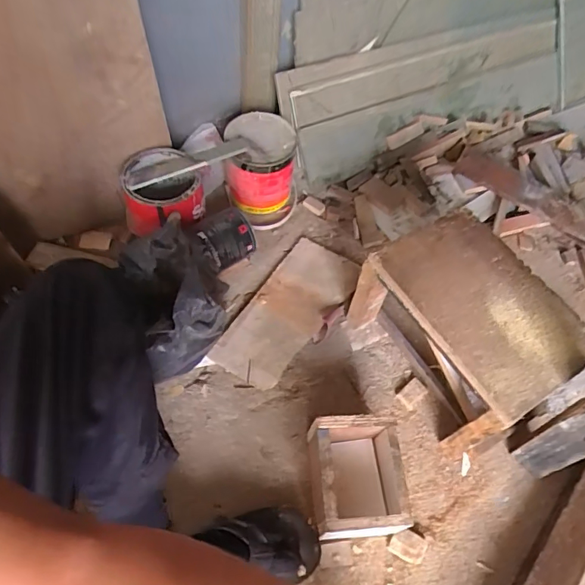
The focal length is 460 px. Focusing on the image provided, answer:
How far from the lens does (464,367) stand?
25.99 inches

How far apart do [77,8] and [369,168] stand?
669 millimetres

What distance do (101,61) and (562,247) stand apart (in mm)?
1035

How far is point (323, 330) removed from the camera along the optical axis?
89.2cm

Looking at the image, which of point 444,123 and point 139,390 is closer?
point 139,390

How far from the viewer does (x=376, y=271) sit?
748 millimetres

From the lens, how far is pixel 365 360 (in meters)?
0.88

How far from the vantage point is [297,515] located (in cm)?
71.2

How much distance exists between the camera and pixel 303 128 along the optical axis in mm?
1039

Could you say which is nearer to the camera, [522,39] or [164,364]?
[164,364]

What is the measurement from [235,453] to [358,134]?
2.490ft

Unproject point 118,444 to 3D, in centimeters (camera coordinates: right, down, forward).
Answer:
(-20.7, 18.0, 54.8)

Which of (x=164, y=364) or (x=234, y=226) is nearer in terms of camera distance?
(x=164, y=364)

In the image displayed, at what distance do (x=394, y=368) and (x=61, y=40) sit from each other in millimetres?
801

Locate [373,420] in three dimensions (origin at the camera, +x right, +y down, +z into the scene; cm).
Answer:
(12.5, 19.7, 71.0)

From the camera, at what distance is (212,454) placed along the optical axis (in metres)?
0.76

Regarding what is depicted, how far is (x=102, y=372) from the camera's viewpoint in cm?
53.9

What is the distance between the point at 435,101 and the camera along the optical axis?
115.6 centimetres

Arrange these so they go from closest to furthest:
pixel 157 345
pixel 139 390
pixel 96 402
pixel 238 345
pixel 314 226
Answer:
pixel 96 402 → pixel 139 390 → pixel 157 345 → pixel 238 345 → pixel 314 226

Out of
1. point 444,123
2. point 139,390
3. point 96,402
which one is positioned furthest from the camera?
point 444,123

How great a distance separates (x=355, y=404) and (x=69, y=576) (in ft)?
1.97

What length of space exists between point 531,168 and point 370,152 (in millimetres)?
429

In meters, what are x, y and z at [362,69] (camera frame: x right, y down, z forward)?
(0.162, -0.514, 1.067)
